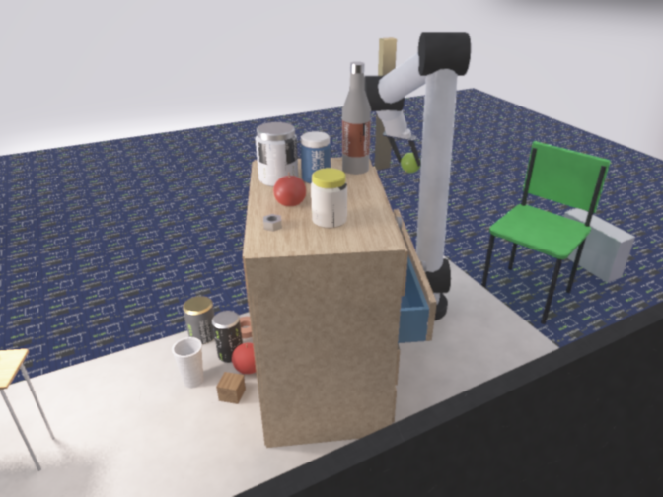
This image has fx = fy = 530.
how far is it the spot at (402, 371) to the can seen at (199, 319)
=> 529 mm.
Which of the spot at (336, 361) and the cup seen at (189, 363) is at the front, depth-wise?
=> The spot at (336, 361).
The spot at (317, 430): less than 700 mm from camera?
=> No.
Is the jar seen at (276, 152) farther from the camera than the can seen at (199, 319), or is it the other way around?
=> The can.
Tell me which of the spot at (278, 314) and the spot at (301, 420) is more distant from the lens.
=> The spot at (301, 420).
